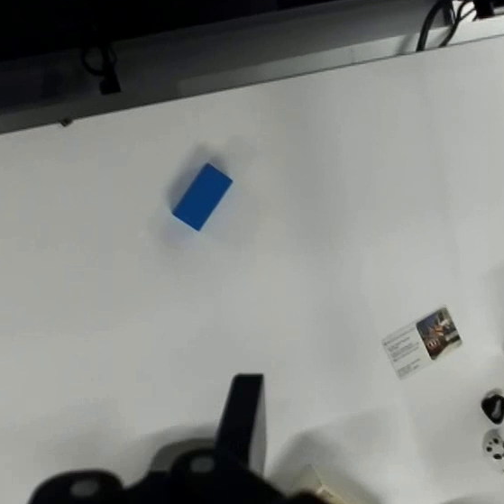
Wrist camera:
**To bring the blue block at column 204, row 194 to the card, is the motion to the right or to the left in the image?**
right

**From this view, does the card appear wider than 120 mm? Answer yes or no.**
no

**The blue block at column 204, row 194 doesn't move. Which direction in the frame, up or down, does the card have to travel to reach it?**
up

